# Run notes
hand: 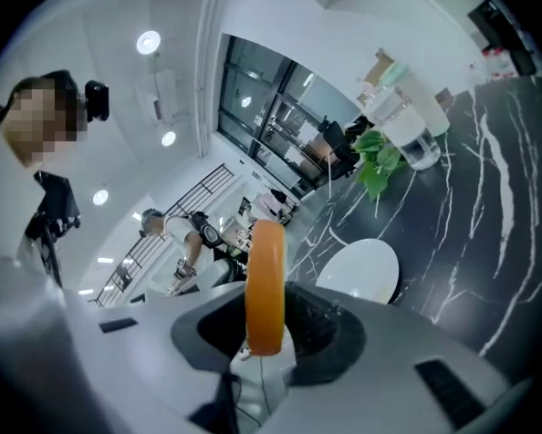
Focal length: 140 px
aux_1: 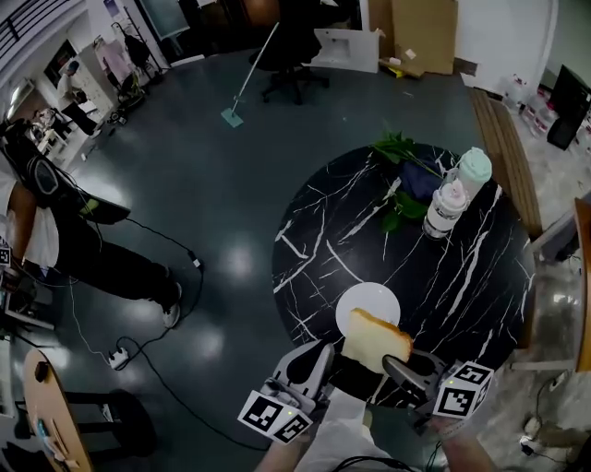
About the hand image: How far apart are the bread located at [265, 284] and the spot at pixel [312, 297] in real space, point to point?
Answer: approx. 3.0 cm
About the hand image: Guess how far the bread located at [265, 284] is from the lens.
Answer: approx. 8.3 cm
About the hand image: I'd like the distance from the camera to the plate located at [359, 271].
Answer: approx. 19.5 cm
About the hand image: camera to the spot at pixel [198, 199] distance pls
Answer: approx. 469.5 cm
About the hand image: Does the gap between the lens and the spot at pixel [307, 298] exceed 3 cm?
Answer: yes
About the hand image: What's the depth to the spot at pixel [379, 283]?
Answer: approx. 14.8 cm
